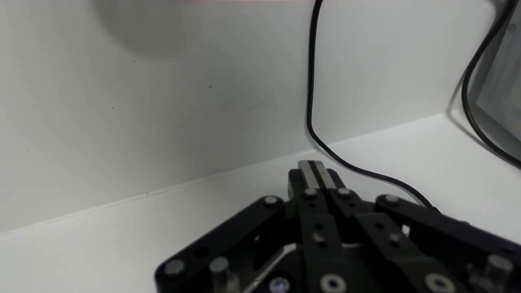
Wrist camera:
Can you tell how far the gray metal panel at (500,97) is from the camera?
Its depth is about 34.6cm.
